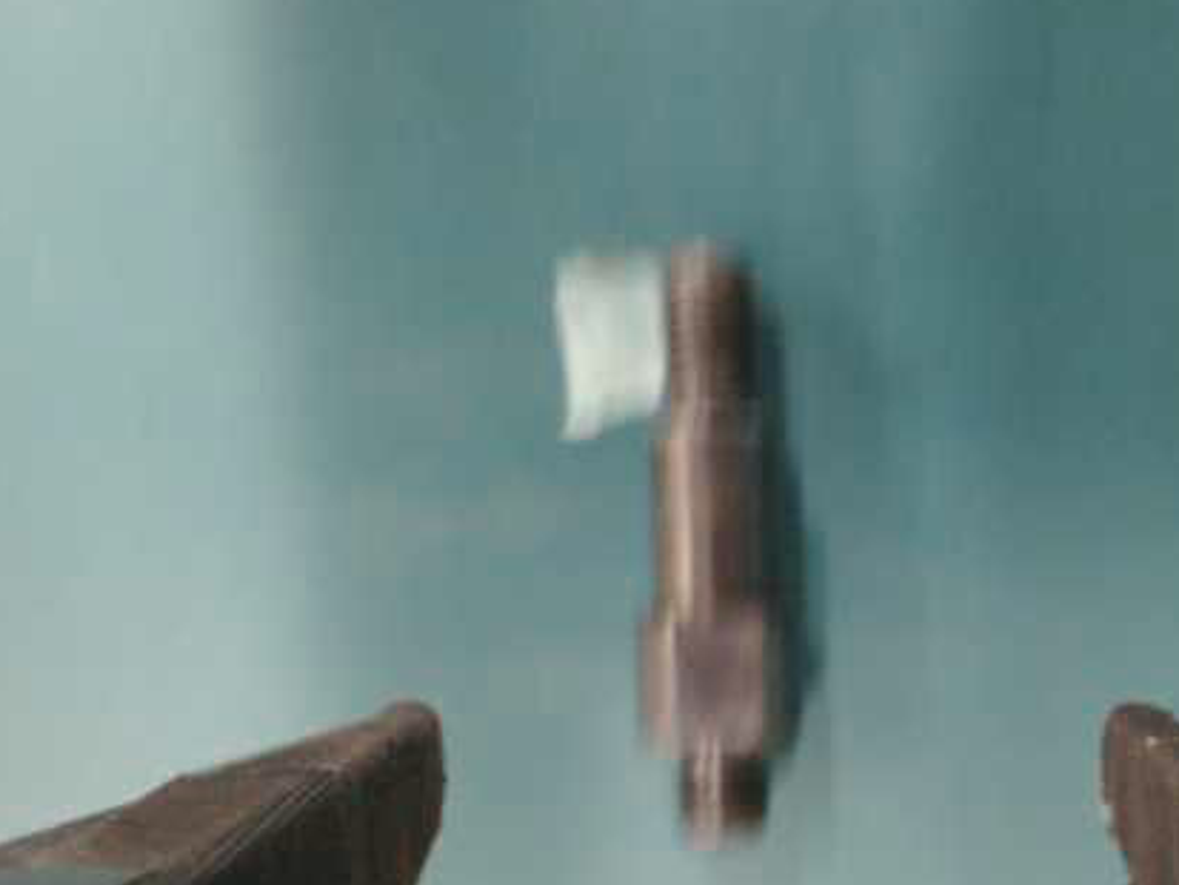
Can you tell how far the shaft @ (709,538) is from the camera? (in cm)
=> I'd say 21.5 centimeters.
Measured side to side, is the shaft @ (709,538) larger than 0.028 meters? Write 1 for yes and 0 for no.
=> 0
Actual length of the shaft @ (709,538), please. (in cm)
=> Probably 7.1 centimeters.
